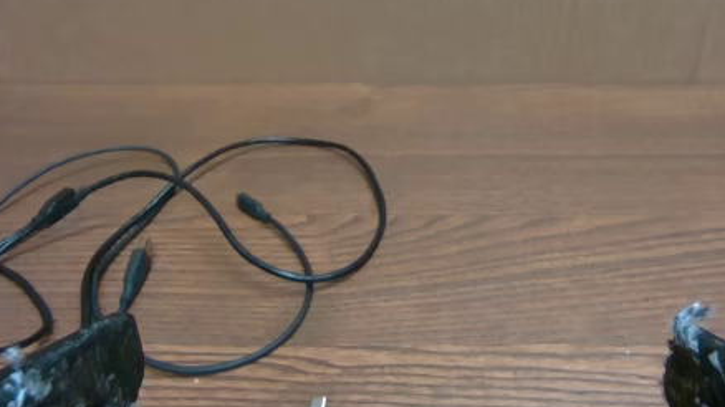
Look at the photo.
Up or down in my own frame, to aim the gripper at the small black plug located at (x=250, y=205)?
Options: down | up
down

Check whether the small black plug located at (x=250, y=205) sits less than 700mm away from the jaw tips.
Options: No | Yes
Yes

